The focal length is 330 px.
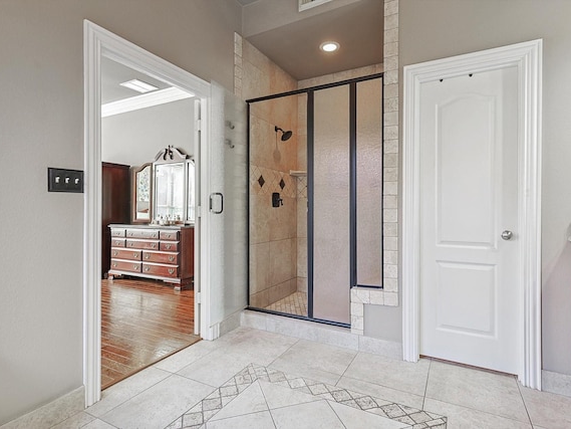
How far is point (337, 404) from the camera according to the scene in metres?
1.87

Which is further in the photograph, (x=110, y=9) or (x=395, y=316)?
(x=395, y=316)

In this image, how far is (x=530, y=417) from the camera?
1.74 m

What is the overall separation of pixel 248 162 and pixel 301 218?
1.24m

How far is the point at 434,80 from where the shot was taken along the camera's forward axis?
233 centimetres

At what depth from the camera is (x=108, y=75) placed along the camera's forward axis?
14.5 ft

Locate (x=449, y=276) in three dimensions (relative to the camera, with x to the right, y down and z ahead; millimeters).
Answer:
(1146, 436, 2323)

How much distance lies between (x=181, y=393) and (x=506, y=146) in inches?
99.9

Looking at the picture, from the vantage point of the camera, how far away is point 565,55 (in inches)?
76.6

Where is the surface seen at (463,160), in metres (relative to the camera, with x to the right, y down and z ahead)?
(1.21, -0.37, 2.26)

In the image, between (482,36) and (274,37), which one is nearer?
(482,36)

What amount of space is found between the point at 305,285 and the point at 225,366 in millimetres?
1980

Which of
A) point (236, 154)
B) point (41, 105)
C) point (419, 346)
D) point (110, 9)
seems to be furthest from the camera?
point (236, 154)

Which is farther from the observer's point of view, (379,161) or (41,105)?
(379,161)

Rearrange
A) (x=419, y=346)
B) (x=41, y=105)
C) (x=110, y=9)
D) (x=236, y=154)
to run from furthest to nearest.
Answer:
(x=236, y=154) → (x=419, y=346) → (x=110, y=9) → (x=41, y=105)

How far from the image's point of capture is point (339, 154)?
3.06 m

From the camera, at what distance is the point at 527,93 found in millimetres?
2019

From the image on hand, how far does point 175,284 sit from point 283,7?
11.9ft

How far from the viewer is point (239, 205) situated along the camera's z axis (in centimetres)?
314

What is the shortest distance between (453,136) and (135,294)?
399 cm

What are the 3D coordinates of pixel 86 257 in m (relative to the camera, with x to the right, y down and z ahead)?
(-1.09, 0.24, 1.86)

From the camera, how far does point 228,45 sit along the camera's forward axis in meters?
3.01

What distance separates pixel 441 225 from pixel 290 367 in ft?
4.73
